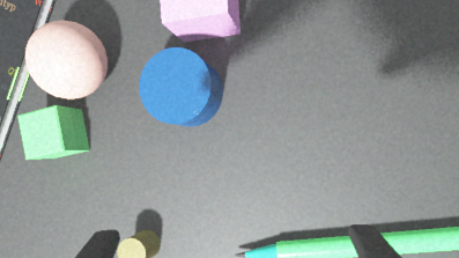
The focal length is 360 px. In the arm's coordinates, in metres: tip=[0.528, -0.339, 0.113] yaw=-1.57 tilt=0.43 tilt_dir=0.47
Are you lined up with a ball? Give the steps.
Ball: at (66, 59)
Where the gripper would land: (267, 194)
Error right in the image ≈ -0.091 m
Error up in the image ≈ 0.069 m
Image right, in the arm's axes = (cos(yaw), sin(yaw)) = (cos(-1.57), sin(-1.57)) = (0.001, -1.000)
Image up, in the arm's axes = (-sin(yaw), cos(yaw)) = (1.000, 0.001)
Move = error right * image right + error up * image up = -0.091 * (0.001, -1.000) + 0.069 * (1.000, 0.001) = (0.069, 0.091) m
Target = tip + move = (0.528, -0.339) + (0.069, 0.091) = (0.597, -0.248) m
Distance to move = sqrt(0.069^2 + 0.091^2) = 0.114 m
Lined up (within 0.02 m)? 0.114 >= 0.02, so no
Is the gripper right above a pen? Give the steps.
Pen: at (427, 240)
Where the gripper would land: (267, 194)
Error right in the image ≈ 0.073 m
Error up in the image ≈ -0.020 m
Image right, in the arm's axes = (cos(yaw), sin(yaw)) = (cos(-1.57), sin(-1.57)) = (0.001, -1.000)
Image up, in the arm's axes = (-sin(yaw), cos(yaw)) = (1.000, 0.001)
Move = error right * image right + error up * image up = 0.073 * (0.001, -1.000) + (-0.020) * (1.000, 0.001) = (-0.020, -0.073) m
Target = tip + move = (0.528, -0.339) + (-0.020, -0.073) = (0.508, -0.412) m
Distance to move = sqrt((-0.020)^2 + (-0.073)^2) = 0.076 m
Lined up (within 0.02 m)? 0.076 >= 0.02, so no
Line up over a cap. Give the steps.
Cap: at (180, 88)
Where the gripper would land: (267, 194)
Error right in the image ≈ -0.037 m
Error up in the image ≈ 0.054 m
Image right, in the arm's axes = (cos(yaw), sin(yaw)) = (cos(-1.57), sin(-1.57)) = (0.001, -1.000)
Image up, in the arm's axes = (-sin(yaw), cos(yaw)) = (1.000, 0.001)
Move = error right * image right + error up * image up = -0.037 * (0.001, -1.000) + 0.054 * (1.000, 0.001) = (0.054, 0.037) m
Target = tip + move = (0.528, -0.339) + (0.054, 0.037) = (0.582, -0.302) m
Distance to move = sqrt(0.054^2 + 0.037^2) = 0.065 m
Lined up before the move (within 0.02 m)? 0.065 >= 0.02, so no
